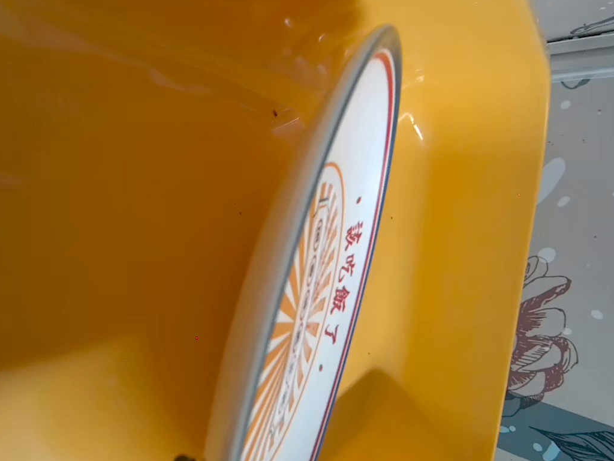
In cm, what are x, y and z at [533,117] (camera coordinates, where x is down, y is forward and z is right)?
(-5.7, 26.0, 11.6)

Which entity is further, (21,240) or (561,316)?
(561,316)

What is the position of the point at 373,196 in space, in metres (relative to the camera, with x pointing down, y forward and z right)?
(-0.014, 0.200, 0.027)

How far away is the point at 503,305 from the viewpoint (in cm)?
27.9

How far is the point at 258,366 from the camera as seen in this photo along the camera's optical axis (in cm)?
7.9

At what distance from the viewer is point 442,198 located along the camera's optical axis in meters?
0.286

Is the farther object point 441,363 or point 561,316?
point 561,316

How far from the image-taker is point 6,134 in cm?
7.7

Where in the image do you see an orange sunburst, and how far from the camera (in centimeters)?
[286,346], 15.9 centimeters

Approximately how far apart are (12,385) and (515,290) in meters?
0.270

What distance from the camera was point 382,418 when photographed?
0.967ft

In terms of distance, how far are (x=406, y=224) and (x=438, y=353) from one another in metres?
0.081

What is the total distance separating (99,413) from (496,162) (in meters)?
0.250

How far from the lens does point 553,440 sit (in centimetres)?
65.1

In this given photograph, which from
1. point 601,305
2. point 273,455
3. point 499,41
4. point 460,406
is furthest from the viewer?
point 601,305

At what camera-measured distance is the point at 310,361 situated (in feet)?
0.615

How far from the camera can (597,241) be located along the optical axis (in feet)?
2.027

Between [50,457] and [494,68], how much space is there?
23.6cm
